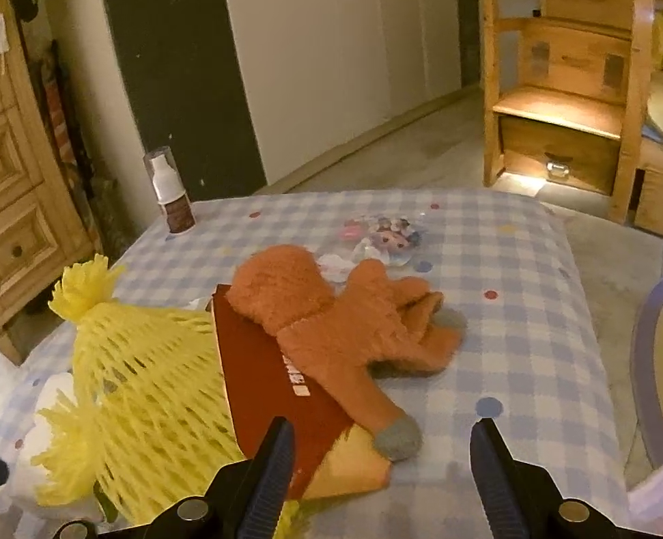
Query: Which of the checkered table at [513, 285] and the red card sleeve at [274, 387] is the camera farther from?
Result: the checkered table
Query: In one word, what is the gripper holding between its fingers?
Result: Nothing
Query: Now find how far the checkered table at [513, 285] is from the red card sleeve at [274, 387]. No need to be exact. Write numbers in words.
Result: one hundred eighty-six millimetres
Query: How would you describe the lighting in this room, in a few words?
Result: Dim and slightly warm
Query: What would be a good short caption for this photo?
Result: Orange plush toy on checkered cloth
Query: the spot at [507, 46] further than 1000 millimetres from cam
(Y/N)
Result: Y
